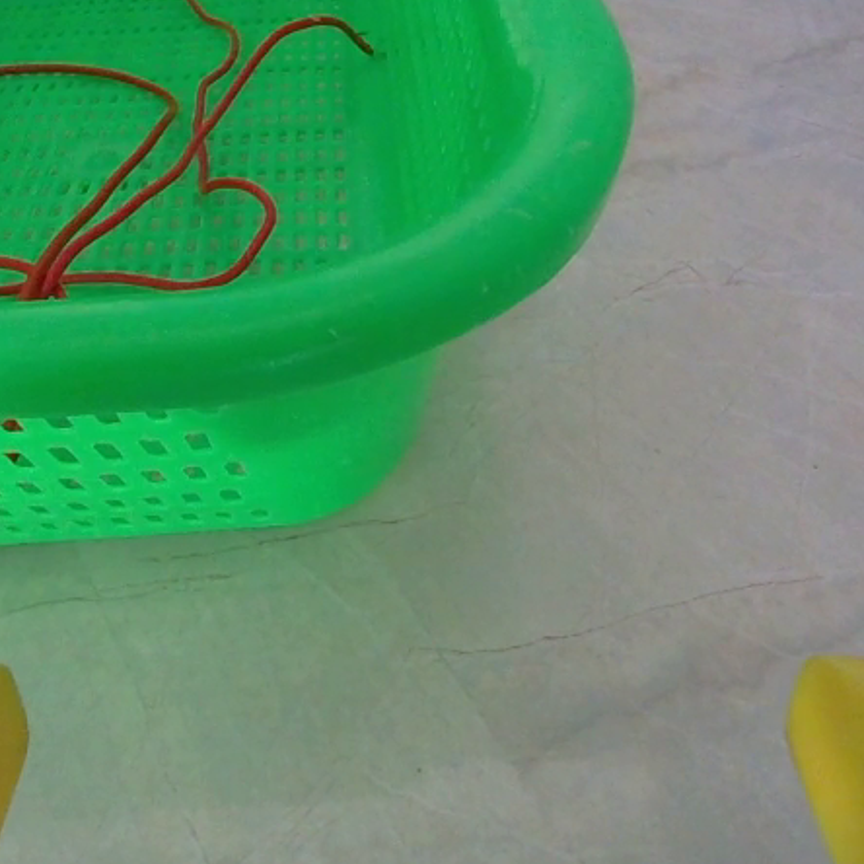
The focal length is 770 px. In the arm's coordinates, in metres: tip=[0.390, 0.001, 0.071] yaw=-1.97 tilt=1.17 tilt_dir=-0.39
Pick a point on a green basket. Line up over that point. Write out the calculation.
Green basket: pixel (78, 454)
Where the gripper would land: (412, 822)
Gap right in the image ~ -0.053 m
Gap up in the image ~ 0.043 m
Image right, in the arm's axes = (cos(yaw), sin(yaw)) = (cos(-1.97), sin(-1.97)) = (-0.389, -0.921)
Image up, in the arm's axes = (-sin(yaw), cos(yaw)) = (0.921, -0.389)
Move = gap right * image right + gap up * image up = -0.053 * (-0.389, -0.921) + 0.043 * (0.921, -0.389) = (0.060, 0.032) m
Goal = tip + move = (0.390, 0.001) + (0.060, 0.032) = (0.450, 0.033) m
Length of the move = sqrt(0.060**2 + 0.032**2) = 0.068 m
Already lined up (within 0.02 m)? 0.068 >= 0.02, so no
